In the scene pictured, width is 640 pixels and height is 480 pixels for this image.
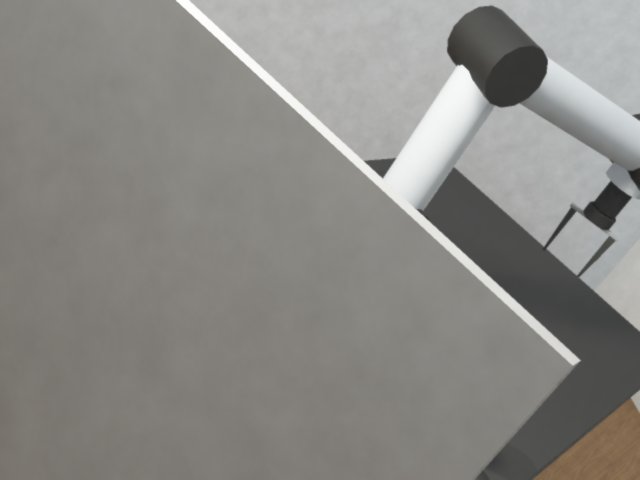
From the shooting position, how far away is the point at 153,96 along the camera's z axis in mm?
1031

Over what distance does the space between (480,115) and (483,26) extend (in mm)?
135

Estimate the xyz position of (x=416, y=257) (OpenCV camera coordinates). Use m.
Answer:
(0.079, 0.014, 0.909)

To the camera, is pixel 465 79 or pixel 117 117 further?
pixel 465 79

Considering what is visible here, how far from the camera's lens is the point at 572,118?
1790 millimetres

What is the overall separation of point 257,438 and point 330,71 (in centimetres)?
348.2

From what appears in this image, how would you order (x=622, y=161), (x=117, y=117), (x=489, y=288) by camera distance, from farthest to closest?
(x=622, y=161)
(x=117, y=117)
(x=489, y=288)

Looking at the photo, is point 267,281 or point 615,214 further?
point 615,214

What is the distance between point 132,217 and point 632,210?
4.23 meters

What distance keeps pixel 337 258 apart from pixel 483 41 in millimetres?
790

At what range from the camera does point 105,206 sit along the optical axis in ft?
3.52

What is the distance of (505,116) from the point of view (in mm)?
4614

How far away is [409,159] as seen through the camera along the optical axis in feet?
5.71

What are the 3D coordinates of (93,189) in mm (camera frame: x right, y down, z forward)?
(-222, -49, 1080)

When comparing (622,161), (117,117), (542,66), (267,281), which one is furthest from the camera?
(622,161)

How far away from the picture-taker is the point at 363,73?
14.469 ft

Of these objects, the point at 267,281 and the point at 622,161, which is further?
the point at 622,161

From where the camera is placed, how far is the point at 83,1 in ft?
3.48

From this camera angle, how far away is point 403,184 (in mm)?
1752

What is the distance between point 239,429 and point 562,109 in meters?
0.96

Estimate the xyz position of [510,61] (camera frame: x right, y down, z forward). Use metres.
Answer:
(0.279, -0.261, 1.616)

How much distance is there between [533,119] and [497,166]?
10.05 inches

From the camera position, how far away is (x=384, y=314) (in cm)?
92.9
